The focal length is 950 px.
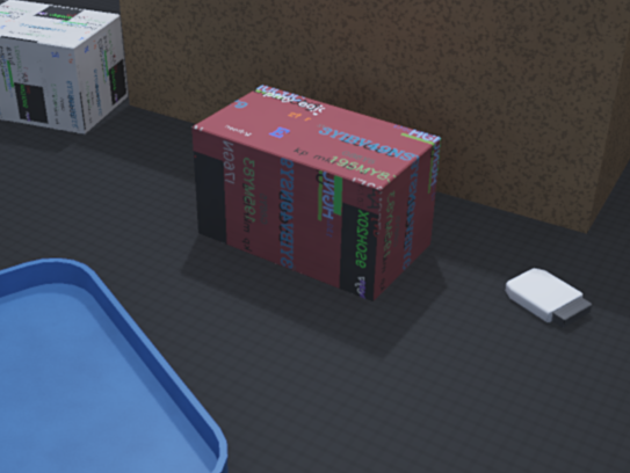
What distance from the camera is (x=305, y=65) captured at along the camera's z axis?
0.679 metres

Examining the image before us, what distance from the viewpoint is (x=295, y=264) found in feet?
1.931

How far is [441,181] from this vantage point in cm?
67.0

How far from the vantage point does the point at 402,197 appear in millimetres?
553

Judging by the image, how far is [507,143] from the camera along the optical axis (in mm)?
630

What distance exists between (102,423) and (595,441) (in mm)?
246

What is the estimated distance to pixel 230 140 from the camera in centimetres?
57.0

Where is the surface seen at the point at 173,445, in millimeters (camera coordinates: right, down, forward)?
(-69, 102, 464)

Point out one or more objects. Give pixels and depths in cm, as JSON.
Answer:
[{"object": "plug", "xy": [548, 297], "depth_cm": 55.9}, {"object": "box", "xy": [316, 188], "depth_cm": 54.9}]

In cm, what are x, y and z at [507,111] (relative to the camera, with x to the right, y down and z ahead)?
(12.5, -8.1, 61.9)

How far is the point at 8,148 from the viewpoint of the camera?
0.718 meters

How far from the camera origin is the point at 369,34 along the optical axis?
641 mm
